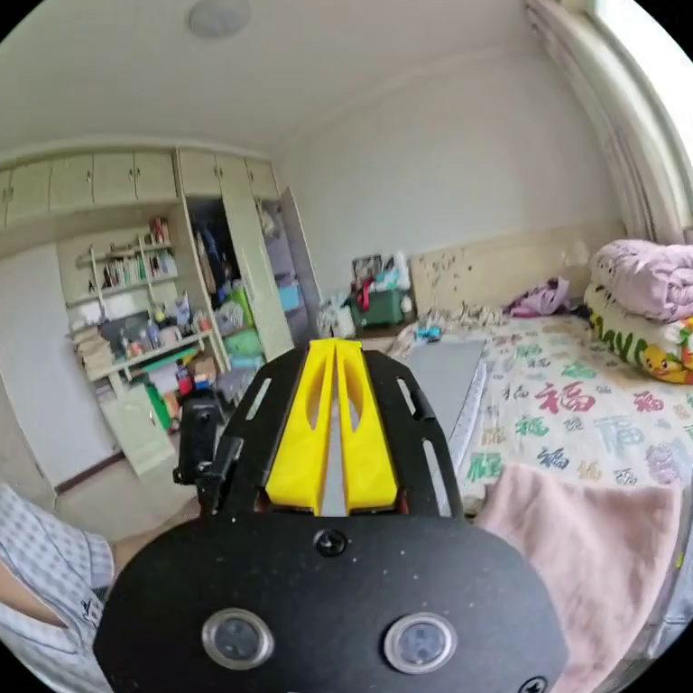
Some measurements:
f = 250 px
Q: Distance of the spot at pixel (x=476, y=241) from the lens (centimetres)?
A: 209.6 cm.
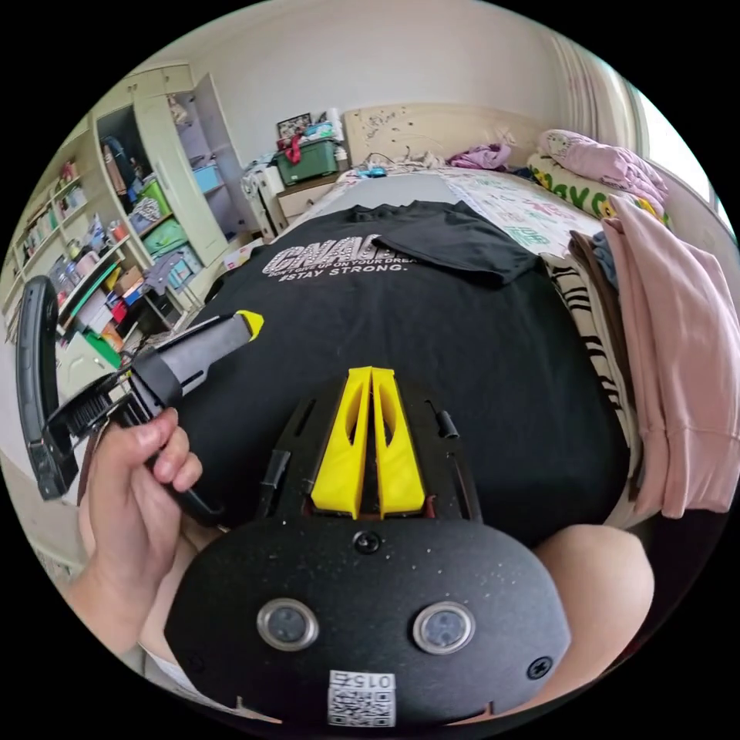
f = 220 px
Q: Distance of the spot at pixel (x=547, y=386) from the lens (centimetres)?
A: 16.4 cm.
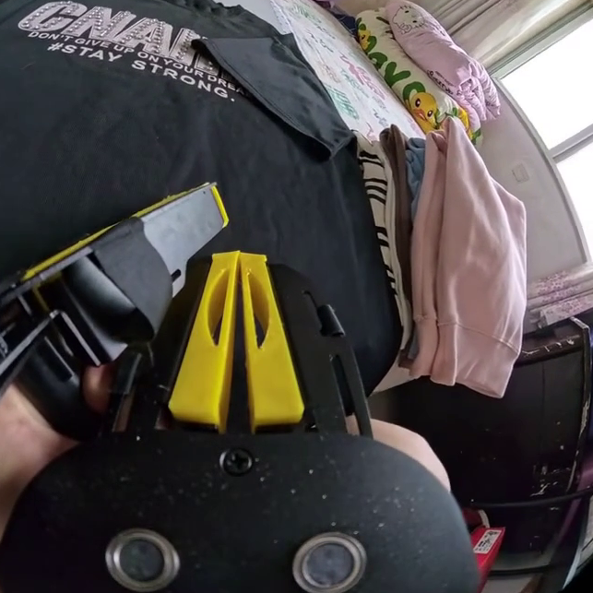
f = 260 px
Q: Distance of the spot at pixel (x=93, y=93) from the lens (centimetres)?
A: 13.6 cm.
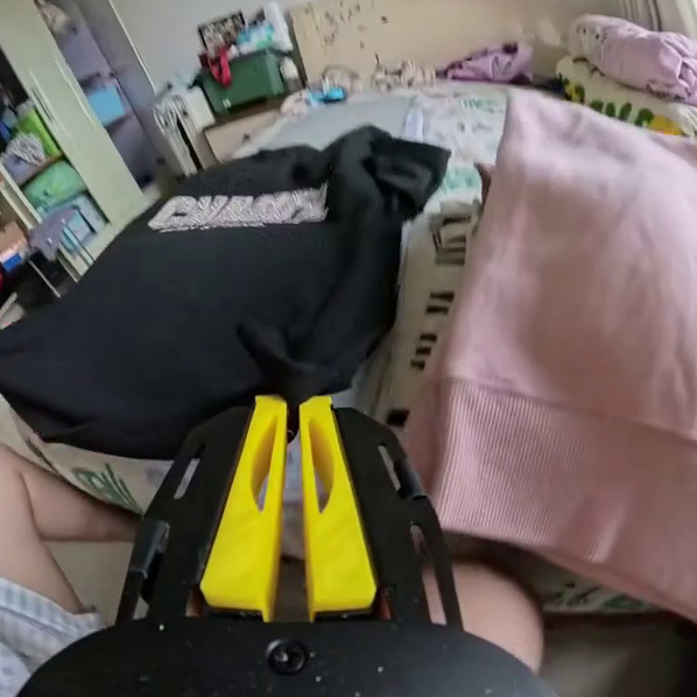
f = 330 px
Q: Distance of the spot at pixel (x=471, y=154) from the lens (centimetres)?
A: 63.6 cm.
